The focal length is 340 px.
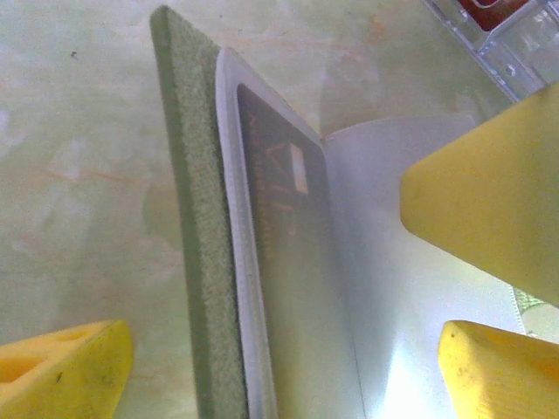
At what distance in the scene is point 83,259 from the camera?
0.096 metres

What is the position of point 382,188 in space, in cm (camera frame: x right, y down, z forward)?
(3.4, -0.7, 11.3)

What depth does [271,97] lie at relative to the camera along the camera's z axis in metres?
0.087

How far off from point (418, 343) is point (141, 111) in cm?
11.4

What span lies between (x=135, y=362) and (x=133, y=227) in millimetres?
38

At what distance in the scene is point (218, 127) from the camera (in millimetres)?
63

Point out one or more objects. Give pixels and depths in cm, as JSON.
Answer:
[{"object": "holder", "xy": [188, 236], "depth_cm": 5.4}, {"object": "tray", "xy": [511, 48], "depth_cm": 16.7}]

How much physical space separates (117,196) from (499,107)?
0.577 ft

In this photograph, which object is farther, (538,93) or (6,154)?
(6,154)

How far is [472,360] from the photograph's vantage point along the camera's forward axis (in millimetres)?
78

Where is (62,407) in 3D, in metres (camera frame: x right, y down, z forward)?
(-0.043, 0.039, 0.068)

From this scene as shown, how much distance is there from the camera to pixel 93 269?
0.096 meters

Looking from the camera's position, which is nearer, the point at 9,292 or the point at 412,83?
the point at 9,292

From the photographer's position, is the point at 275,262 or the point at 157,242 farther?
the point at 157,242

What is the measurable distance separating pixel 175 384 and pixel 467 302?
90mm

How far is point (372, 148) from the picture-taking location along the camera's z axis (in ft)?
0.376

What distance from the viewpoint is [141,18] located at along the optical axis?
0.373ft

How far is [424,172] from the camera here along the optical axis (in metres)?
0.075
